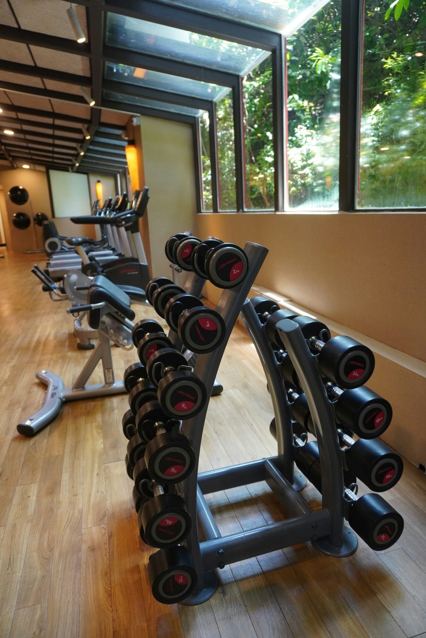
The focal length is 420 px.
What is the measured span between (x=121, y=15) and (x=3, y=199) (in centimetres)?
1238

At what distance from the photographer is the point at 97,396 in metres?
2.73

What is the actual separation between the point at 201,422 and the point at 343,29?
2.27 metres

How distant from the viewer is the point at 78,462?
2.04 metres

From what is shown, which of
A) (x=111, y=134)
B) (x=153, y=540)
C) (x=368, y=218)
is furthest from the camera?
(x=111, y=134)

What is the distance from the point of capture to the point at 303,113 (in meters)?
2.96

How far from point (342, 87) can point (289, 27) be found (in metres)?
1.09

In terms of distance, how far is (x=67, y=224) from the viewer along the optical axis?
13.4 metres

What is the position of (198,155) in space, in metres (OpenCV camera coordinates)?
(-0.20, -2.20, 5.70)

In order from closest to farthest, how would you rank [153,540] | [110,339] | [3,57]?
[153,540] < [110,339] < [3,57]

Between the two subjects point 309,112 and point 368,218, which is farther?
point 309,112

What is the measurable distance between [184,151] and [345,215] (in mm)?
3975

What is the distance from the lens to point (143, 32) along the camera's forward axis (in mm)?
3582

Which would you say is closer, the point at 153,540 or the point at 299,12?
the point at 153,540

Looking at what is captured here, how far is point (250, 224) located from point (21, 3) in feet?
7.91

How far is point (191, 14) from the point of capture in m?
3.02

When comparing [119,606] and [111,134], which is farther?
[111,134]

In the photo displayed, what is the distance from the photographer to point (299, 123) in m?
3.04

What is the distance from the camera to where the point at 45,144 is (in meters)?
9.72

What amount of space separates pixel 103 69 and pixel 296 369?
4488mm

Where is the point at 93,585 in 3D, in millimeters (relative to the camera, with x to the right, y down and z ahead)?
(-381, 856, 1358)

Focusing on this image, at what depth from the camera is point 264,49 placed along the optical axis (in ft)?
10.6

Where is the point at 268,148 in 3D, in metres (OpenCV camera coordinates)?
(0.48, -1.47, 3.65)
